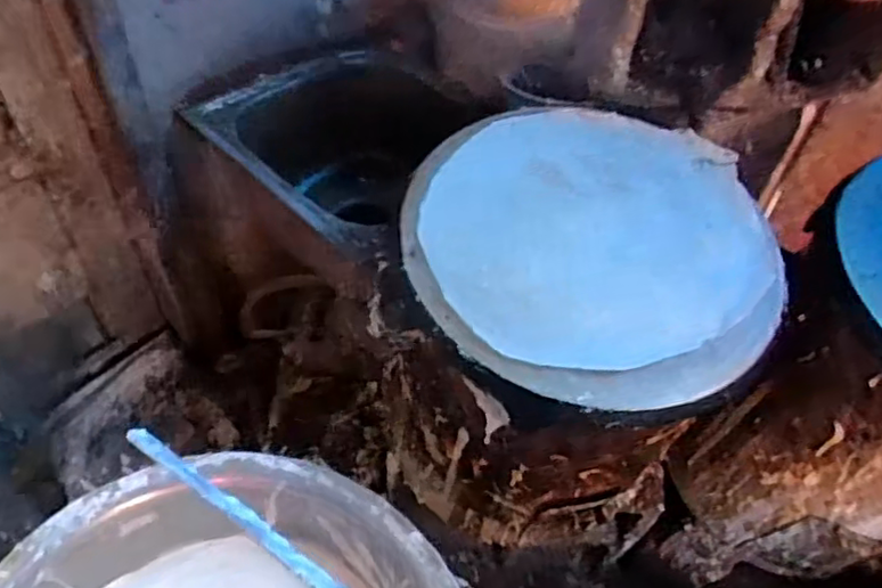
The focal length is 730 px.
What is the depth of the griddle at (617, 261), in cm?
70.8
